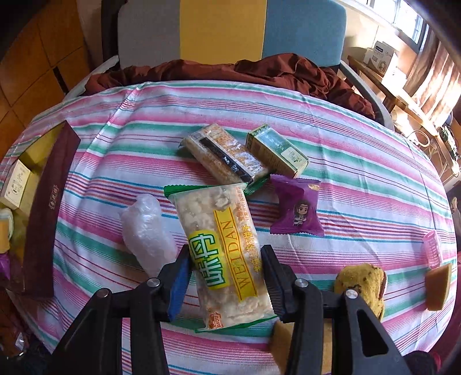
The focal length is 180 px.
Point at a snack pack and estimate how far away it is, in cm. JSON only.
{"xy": [218, 151], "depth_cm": 18.7}
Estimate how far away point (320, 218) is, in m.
0.177
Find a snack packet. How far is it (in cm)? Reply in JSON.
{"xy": [215, 219], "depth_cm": 10.9}
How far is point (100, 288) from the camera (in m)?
0.130
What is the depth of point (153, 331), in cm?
4.7
